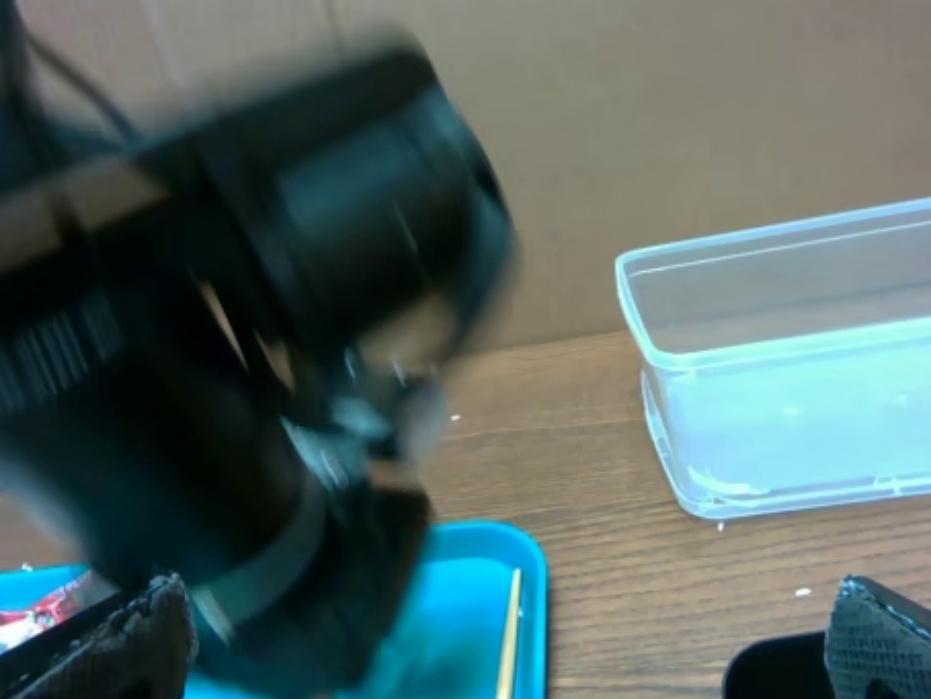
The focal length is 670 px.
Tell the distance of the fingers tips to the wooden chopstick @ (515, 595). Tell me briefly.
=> 26.1 centimeters from the fingertips.
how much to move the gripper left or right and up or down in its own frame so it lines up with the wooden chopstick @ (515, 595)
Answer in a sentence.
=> It's 0.3 centimeters right and 17.8 centimeters down in the gripper's frame.
